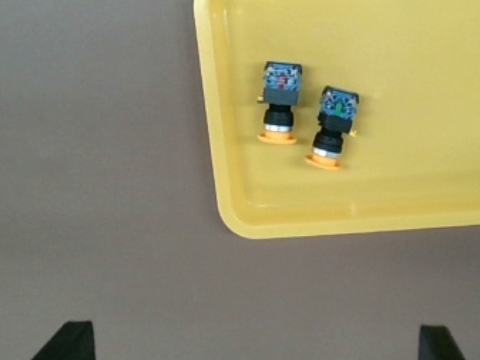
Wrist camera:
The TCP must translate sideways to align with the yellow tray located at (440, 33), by 6 in to the right.
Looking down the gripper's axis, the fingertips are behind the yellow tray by 15 in.
